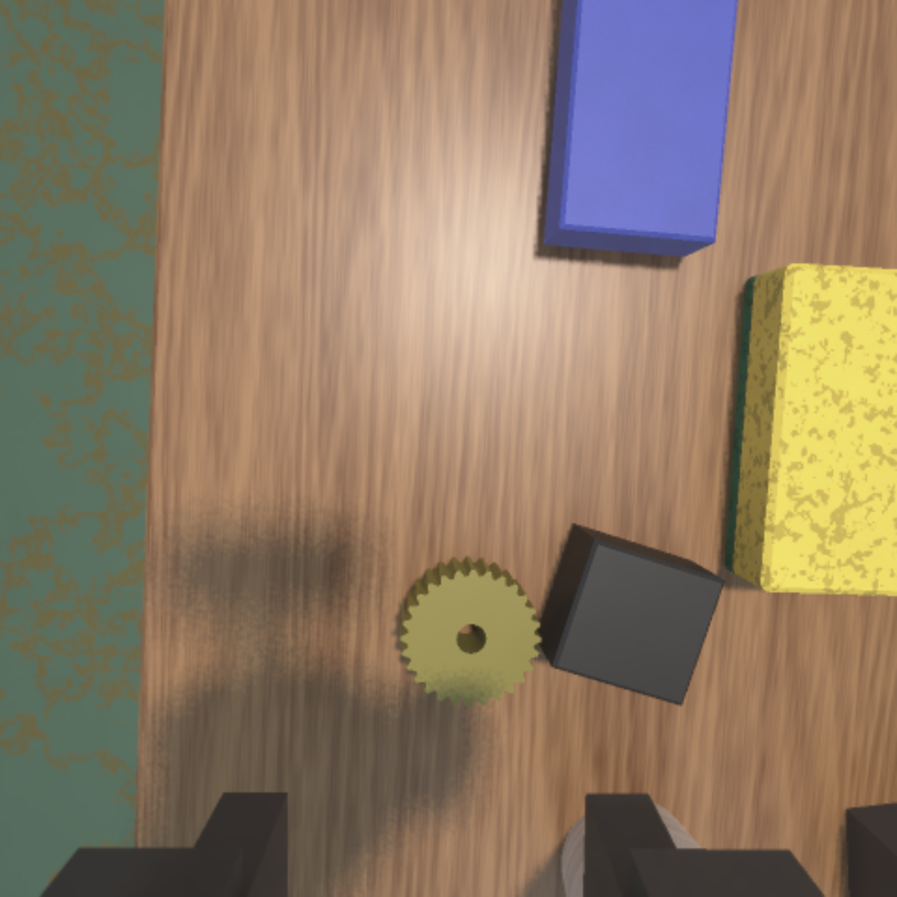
| the gear near (473, 651) side relative to gripper (left/right) | right |
| gripper lateral delta to the sponge near (856, 430) | right: 12.7 centimeters |
| fingertips to the sponge near (856, 430) along approach axis | 11.9 centimeters |
| the block near (628, 615) alignment move from the tool axis | right: 5.7 centimeters, then up: 0.4 centimeters |
